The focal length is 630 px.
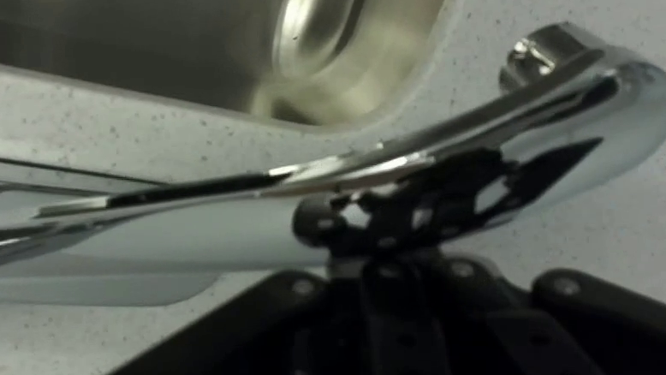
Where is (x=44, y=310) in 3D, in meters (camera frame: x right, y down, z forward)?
(-0.130, 0.056, 0.274)

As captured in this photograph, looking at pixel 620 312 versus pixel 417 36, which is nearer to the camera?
pixel 620 312

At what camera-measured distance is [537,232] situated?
0.35 m

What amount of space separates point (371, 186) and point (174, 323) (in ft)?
0.68

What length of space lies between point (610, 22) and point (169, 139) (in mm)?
203

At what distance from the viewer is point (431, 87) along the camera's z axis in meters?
0.28

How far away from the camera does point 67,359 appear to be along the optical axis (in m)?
0.29

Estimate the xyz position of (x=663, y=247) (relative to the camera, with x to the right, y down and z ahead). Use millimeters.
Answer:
(190, 34, 387)

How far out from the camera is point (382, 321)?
10.5cm

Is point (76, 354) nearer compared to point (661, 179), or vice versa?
point (76, 354)

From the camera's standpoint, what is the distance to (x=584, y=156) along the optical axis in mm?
123

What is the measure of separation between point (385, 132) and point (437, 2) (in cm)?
6.1

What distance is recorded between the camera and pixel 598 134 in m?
0.12

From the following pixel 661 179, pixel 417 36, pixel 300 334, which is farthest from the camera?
pixel 661 179

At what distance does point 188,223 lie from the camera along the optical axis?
131 millimetres

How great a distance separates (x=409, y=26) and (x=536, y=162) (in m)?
0.20

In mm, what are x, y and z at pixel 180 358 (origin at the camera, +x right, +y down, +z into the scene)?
(-24, 27, 99)

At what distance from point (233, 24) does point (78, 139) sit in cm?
16.5

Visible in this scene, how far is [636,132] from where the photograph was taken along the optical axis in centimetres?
12.2

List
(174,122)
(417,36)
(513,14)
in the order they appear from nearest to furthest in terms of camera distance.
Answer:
1. (174,122)
2. (513,14)
3. (417,36)

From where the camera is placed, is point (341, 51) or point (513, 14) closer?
point (513, 14)

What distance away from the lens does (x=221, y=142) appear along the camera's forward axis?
0.852 feet

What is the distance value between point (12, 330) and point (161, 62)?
176 millimetres
